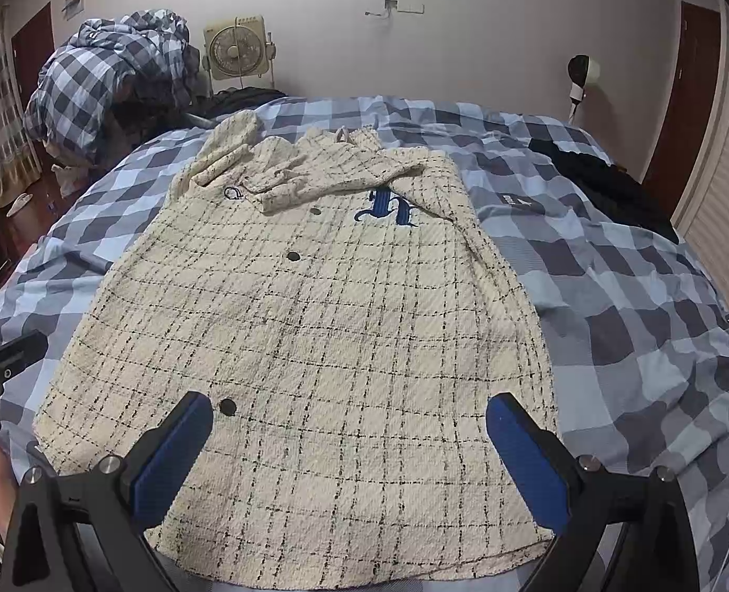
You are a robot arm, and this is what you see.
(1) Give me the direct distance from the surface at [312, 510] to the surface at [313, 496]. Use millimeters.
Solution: Roughly 10 millimeters.
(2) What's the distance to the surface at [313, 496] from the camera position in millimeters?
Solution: 186 millimeters, roughly.
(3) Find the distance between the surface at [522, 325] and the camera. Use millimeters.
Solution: Maybe 283 millimeters.
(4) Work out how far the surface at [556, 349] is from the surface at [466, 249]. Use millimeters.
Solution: Approximately 148 millimeters.
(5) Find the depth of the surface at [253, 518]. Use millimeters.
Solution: Close to 172 millimeters.
